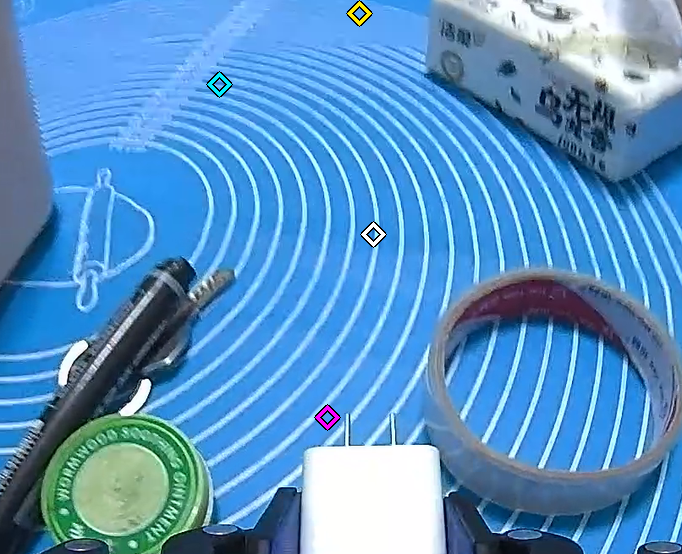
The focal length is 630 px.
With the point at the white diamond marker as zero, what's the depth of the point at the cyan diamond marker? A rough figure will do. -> 9 centimeters
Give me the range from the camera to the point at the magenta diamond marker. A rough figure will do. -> 19 centimeters
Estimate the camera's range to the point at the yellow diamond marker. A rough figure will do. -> 41 centimeters
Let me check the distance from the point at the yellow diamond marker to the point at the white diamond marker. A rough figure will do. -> 23 centimeters
